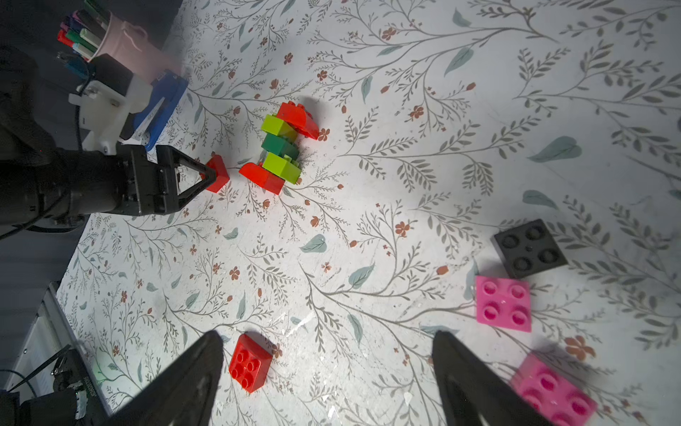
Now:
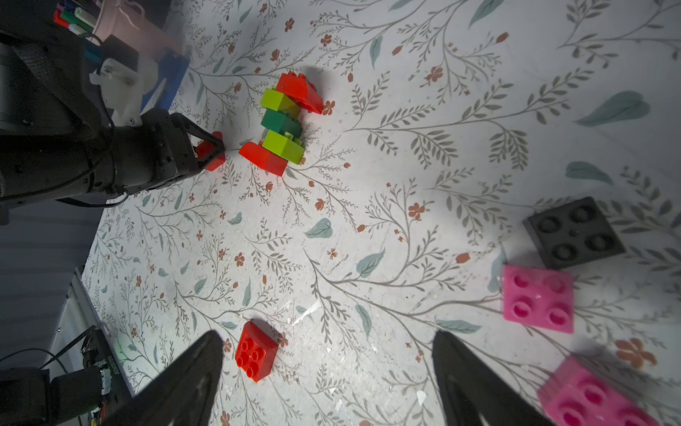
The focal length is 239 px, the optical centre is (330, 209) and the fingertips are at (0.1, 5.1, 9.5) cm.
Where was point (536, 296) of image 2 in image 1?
[502, 301]
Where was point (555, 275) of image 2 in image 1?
[516, 283]
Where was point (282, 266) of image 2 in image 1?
[278, 279]
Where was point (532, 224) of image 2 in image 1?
[498, 241]
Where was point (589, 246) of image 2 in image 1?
[541, 259]
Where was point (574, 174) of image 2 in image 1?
[529, 200]
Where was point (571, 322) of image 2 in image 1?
[530, 322]
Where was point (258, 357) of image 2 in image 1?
[254, 368]
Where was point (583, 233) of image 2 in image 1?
[536, 249]
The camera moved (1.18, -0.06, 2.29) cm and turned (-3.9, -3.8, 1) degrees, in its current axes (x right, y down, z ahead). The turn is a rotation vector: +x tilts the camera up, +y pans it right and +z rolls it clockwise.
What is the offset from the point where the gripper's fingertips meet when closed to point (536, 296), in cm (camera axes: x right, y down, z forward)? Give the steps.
Match in image 1: (502, 301)
Lens distortion: small
Corrected for the turn = (502, 301) rotated by (3.9, 3.8, -1) degrees = (524, 284)
Disparity in x = 524 - 536 = -12 px
Pixels from centre = 524 - 330 = 194 px
Depth = (focal length * move right - pixels from centre * move ahead) / disparity = (239 * 1.18 - 194 * 2.29) / (-12) = (282.02 - 444.26) / (-12) = -162.24 / (-12) = 13.5 cm
Right of the camera ~ 11.7 cm
Down from the camera ~ 4.6 cm
Offset = (right, down, depth) - fingertips = (11.7, 4.6, 13.5) - (0.1, 5.1, 9.5) = (11.6, -0.5, 4.0) cm
Between the fingers? no
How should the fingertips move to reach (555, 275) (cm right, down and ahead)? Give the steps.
Match in image 1: (516, 283)
Lens distortion: small
Corrected for the turn = (516, 283) rotated by (3.9, 3.8, -1) degrees = (540, 266)
Disparity in x = 540 - 555 = -15 px
Pixels from centre = 540 - 330 = 210 px
Depth = (focal length * move right - pixels from centre * move ahead) / disparity = (239 * 1.18 - 210 * 2.29) / (-15) = (282.02 - 480.9) / (-15) = -198.88 / (-15) = 13.3 cm
Right of the camera ~ 12.6 cm
Down from the camera ~ 3.4 cm
Offset = (right, down, depth) - fingertips = (12.6, 3.4, 13.3) - (0.1, 5.1, 9.5) = (12.5, -1.7, 3.8) cm
Between the fingers? no
